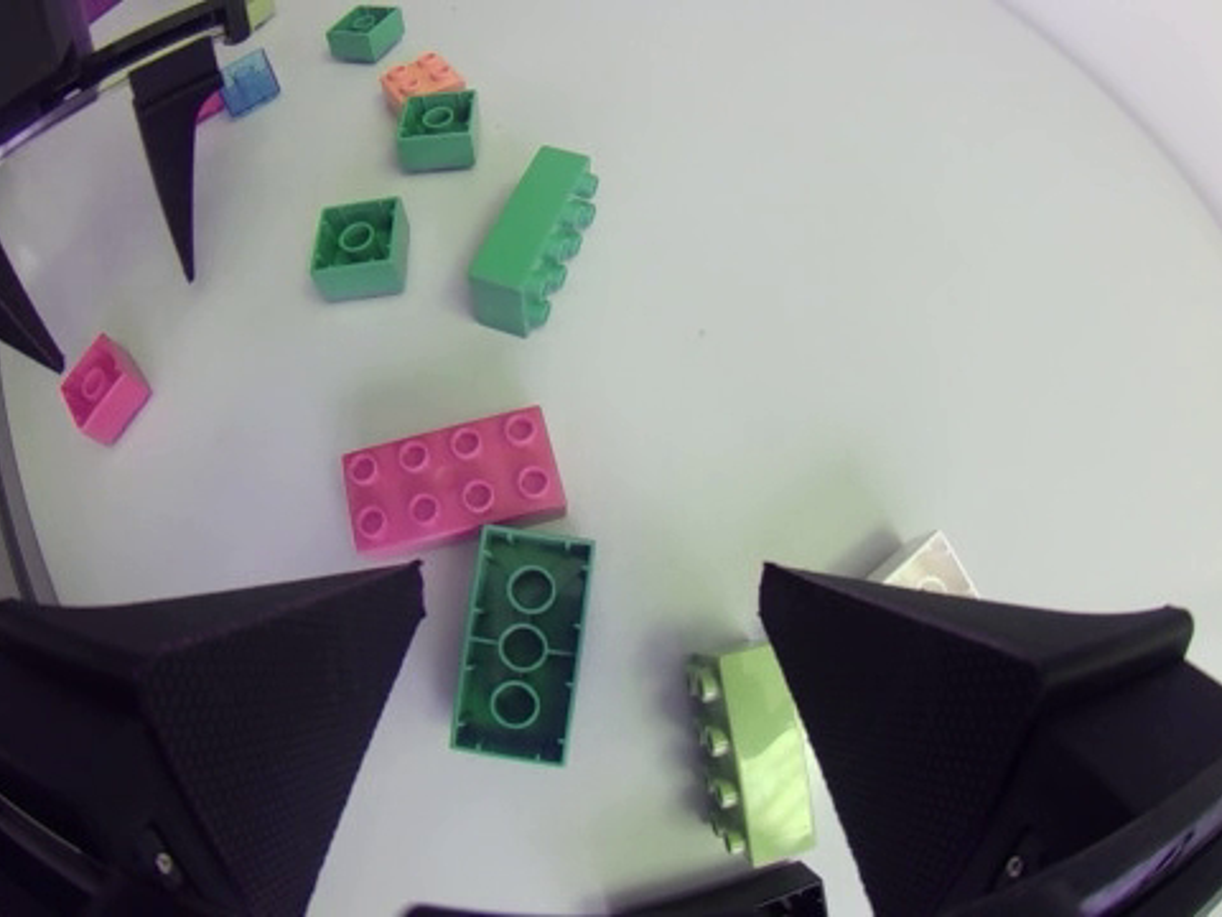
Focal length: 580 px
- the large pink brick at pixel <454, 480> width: 3.1 centimetres
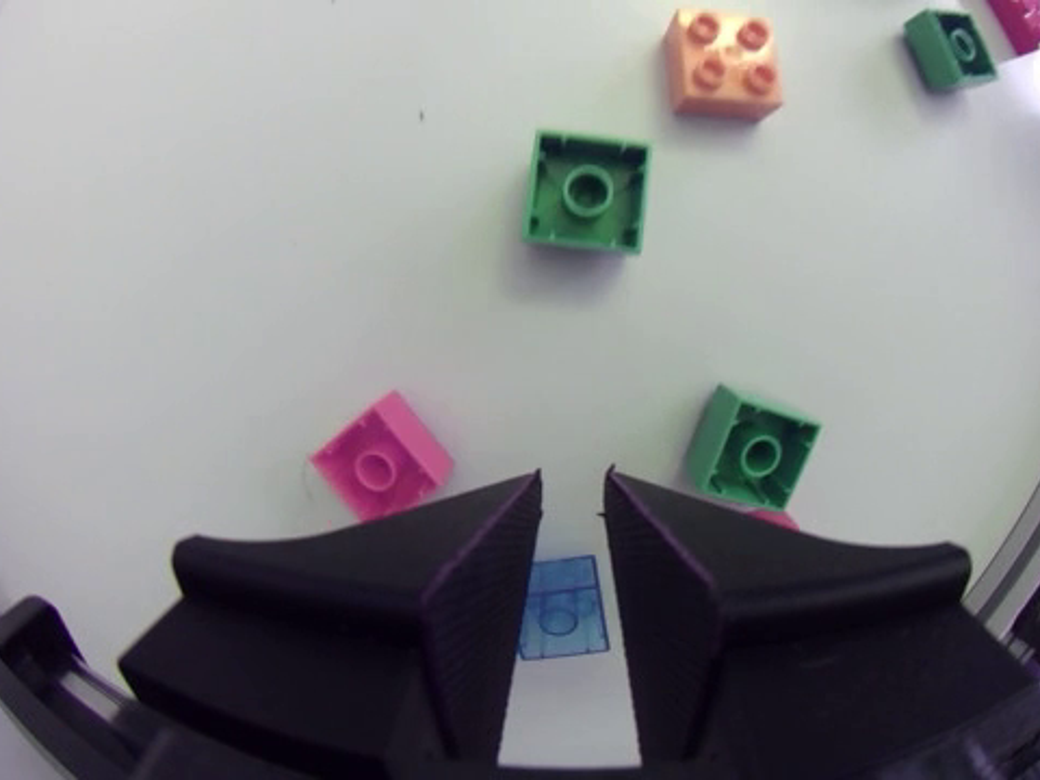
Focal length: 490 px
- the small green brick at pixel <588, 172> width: 3.0 centimetres
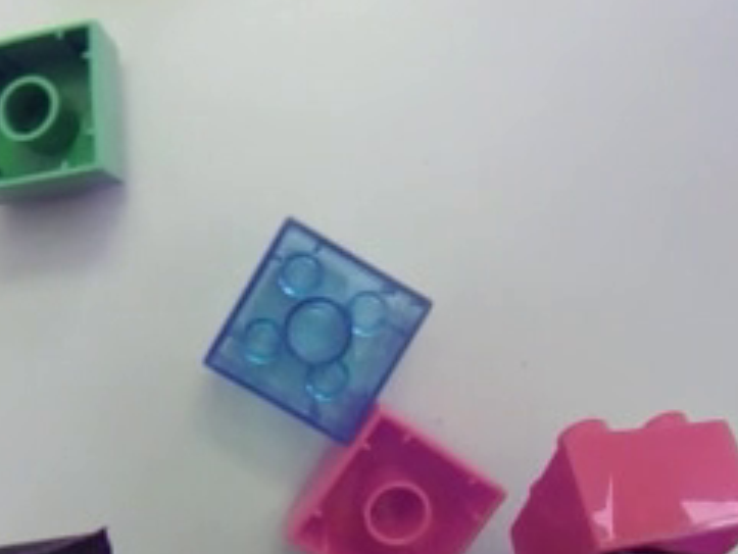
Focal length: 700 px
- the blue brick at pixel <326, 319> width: 3.1 centimetres
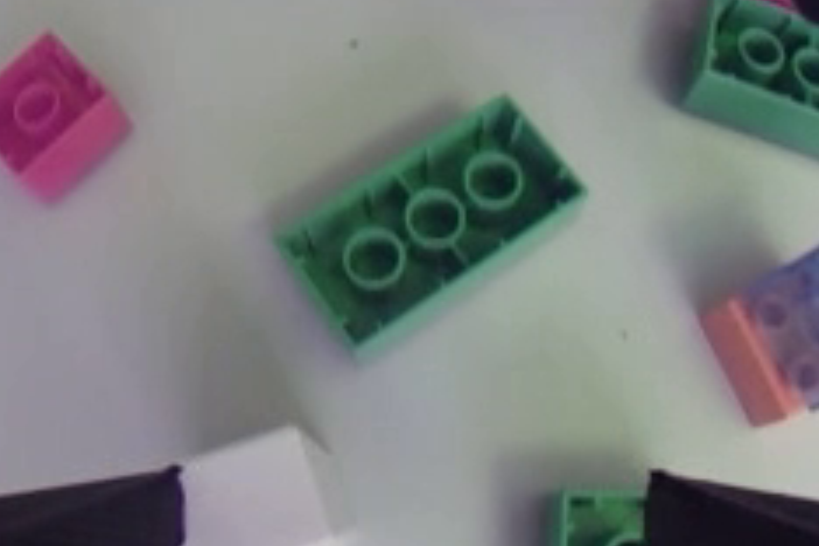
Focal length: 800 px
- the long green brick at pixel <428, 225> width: 3.3 centimetres
